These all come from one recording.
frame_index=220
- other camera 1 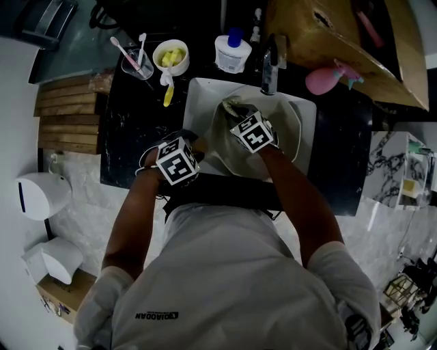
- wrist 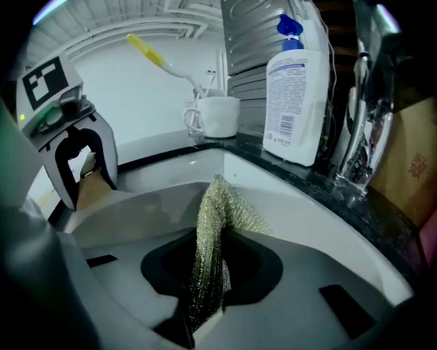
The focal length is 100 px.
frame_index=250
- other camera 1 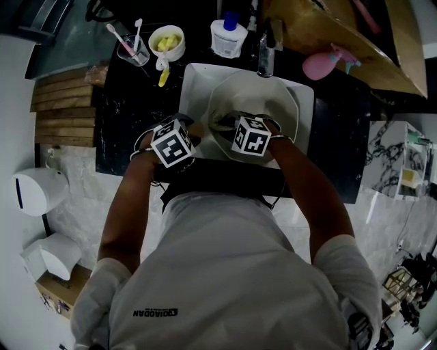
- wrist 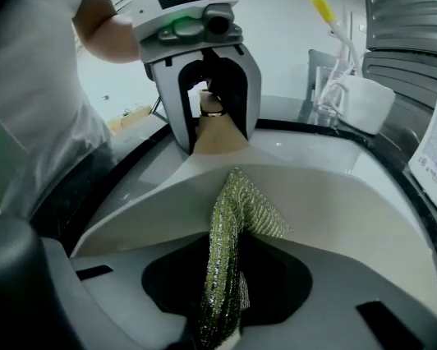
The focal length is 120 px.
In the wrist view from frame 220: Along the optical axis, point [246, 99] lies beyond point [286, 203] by 39 centimetres.
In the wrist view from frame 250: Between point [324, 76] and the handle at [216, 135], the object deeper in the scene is point [324, 76].
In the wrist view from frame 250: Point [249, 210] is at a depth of 11 centimetres.
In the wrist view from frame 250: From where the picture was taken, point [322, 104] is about 21 centimetres away.
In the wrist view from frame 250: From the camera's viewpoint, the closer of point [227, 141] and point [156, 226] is point [156, 226].
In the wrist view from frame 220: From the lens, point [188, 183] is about 11 centimetres away.
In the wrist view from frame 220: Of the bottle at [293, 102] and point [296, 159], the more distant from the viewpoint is point [296, 159].
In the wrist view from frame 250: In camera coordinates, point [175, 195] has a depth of 9 centimetres.
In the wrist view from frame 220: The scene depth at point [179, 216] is 11 centimetres.
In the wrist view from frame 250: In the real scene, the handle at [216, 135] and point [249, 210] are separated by 8 centimetres, point to point.
